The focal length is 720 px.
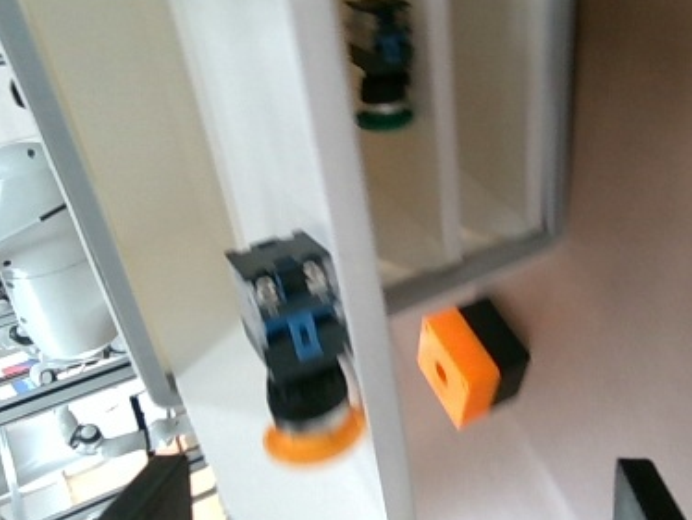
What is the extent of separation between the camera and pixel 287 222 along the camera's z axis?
0.30 meters

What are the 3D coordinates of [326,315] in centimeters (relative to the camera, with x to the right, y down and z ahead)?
(-0.6, 1.9, 24.9)

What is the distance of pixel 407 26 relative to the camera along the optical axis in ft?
1.36

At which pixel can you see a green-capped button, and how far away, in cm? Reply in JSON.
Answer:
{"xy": [382, 69], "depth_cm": 42.6}

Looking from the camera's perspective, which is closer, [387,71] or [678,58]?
[678,58]

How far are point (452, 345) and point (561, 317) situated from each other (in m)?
0.12

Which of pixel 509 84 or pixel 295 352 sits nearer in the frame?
pixel 295 352

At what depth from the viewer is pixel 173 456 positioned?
15.2cm

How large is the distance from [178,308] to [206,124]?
0.10 m

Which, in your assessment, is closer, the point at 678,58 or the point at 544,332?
the point at 678,58

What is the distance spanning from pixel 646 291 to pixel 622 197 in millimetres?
62

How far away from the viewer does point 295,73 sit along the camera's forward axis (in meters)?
0.19

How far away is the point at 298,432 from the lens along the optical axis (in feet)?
0.85

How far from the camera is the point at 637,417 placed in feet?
1.58

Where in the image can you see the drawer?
(126, 182)

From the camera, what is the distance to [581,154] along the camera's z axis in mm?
444

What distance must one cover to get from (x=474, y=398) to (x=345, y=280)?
426mm

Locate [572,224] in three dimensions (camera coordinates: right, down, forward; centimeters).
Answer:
(15.7, -2.4, 48.1)

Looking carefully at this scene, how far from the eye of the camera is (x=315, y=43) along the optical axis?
0.18 m
